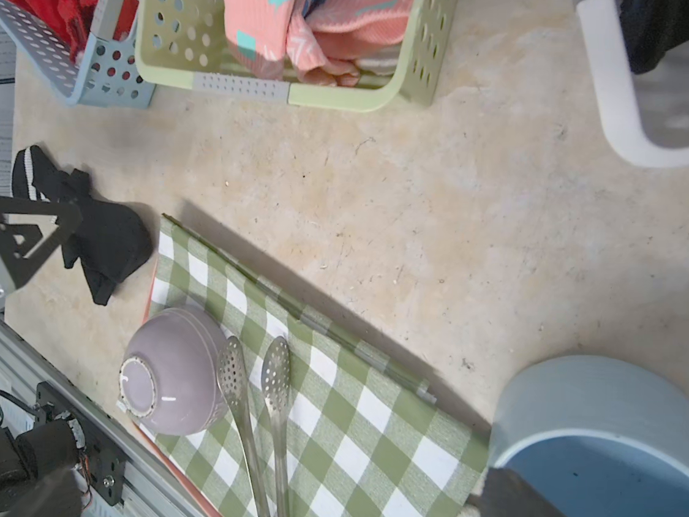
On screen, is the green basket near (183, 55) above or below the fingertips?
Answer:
In the camera image, the green basket near (183, 55) is above the fingertips.
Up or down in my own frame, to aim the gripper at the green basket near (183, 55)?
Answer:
Shift up.
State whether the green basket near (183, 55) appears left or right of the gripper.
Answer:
The answer is left.
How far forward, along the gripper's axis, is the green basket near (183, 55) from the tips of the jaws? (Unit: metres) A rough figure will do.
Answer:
Roughly 0.29 metres.
